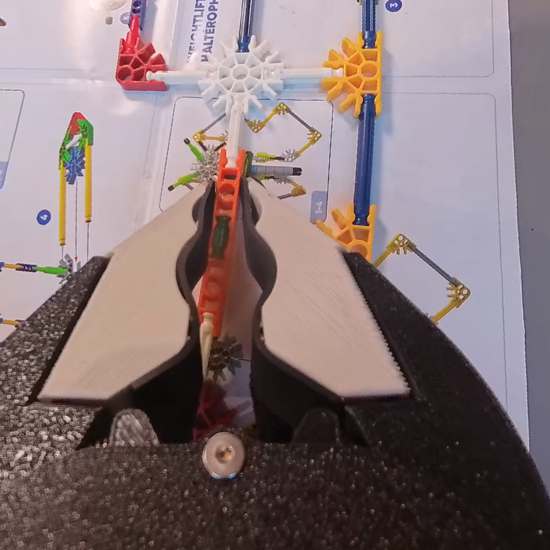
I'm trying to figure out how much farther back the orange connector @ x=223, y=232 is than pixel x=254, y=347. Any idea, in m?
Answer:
0.059m
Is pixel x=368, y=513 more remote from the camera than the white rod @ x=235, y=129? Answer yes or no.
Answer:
no
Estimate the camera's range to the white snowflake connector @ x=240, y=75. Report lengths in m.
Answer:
0.150m
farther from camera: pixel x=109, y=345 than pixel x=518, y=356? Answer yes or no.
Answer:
no
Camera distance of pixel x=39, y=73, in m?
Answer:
0.156m
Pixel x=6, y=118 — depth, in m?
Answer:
0.154m
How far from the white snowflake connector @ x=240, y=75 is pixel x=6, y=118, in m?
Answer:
0.116m
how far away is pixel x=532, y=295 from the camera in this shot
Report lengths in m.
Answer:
0.143m
